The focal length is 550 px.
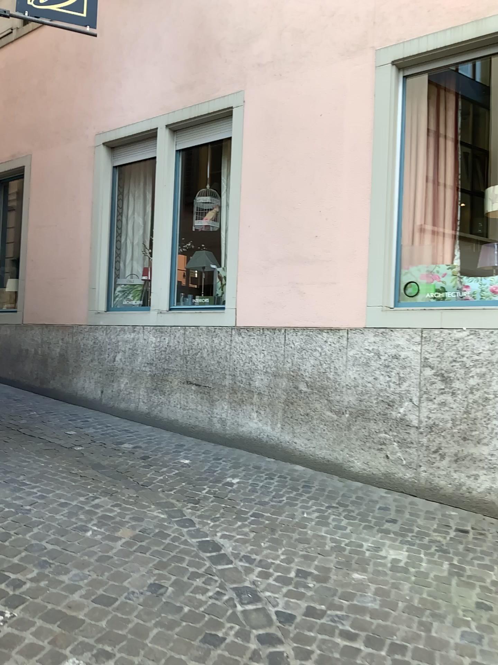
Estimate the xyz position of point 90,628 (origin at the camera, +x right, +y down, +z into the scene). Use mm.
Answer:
(-638, 1193, 2213)

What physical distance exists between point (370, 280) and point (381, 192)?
2.38ft

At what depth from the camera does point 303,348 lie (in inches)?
191

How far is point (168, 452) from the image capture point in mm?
4887

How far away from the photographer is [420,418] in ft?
13.8

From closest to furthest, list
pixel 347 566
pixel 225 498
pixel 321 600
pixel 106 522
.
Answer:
pixel 321 600, pixel 347 566, pixel 106 522, pixel 225 498

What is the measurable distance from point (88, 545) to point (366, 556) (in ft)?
4.94

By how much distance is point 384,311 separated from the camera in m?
4.52

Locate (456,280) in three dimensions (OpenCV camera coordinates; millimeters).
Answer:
(1666, -403, 4457)

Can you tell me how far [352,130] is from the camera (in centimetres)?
470

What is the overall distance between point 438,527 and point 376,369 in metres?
1.33

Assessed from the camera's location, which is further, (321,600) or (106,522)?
(106,522)

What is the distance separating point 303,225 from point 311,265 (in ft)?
1.20

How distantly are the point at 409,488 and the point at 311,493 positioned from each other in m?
0.78

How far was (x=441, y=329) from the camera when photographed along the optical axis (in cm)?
422

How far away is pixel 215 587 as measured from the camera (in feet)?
8.60

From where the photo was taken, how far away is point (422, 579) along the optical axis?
2.82m

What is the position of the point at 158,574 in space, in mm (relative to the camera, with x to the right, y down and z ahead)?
(-446, 1182, 2684)

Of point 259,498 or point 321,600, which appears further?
point 259,498

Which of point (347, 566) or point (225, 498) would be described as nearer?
point (347, 566)

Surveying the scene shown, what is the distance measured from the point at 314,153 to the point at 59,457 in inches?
132

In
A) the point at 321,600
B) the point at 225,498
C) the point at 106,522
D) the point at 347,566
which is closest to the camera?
the point at 321,600

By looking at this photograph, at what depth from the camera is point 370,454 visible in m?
4.42
